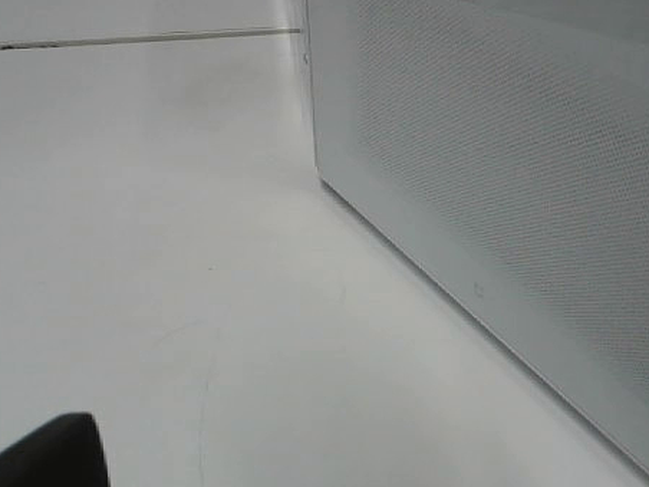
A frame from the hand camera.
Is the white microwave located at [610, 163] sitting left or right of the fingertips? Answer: Right
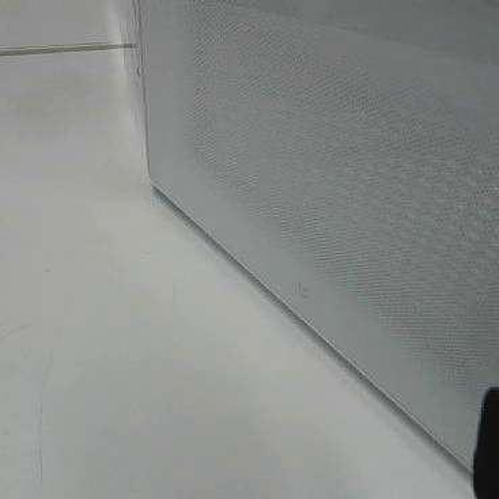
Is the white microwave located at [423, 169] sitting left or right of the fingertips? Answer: Right
